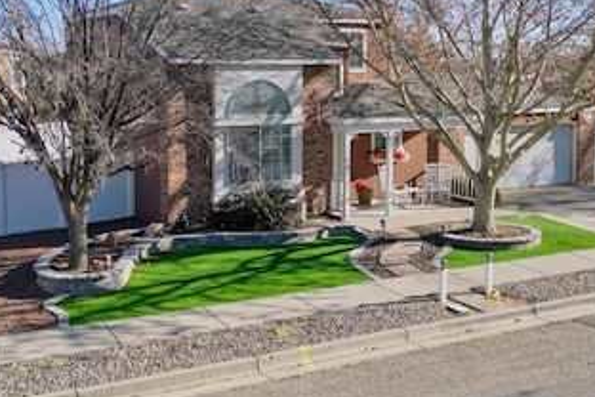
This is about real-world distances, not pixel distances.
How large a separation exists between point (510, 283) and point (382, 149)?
350 inches

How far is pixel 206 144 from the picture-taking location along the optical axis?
61.1ft

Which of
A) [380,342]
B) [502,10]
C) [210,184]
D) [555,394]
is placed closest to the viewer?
[555,394]

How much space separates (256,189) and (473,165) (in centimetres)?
844

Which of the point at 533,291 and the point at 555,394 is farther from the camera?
the point at 533,291

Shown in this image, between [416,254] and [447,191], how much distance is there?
6710mm

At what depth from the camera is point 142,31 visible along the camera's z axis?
531 inches

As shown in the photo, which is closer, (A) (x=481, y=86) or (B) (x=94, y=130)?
(B) (x=94, y=130)

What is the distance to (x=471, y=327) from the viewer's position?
11.7 metres

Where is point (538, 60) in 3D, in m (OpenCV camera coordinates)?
(4.71, -2.70, 16.10)

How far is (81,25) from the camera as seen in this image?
42.3 feet

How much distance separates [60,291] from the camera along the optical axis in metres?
13.2

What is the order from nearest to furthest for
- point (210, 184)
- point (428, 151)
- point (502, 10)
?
point (502, 10) → point (210, 184) → point (428, 151)

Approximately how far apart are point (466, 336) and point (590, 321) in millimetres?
2034

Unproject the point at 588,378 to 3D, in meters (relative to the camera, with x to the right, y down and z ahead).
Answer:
(3.31, 2.04, 9.63)

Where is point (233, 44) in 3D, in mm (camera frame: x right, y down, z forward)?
(-1317, -3173, 17138)

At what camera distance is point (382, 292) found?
13.3 m

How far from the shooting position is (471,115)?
1934cm

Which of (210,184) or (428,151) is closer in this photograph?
(210,184)

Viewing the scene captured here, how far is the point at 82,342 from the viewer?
35.8ft

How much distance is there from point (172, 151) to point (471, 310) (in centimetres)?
845

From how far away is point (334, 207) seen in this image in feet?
67.5

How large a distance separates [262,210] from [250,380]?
8161 millimetres
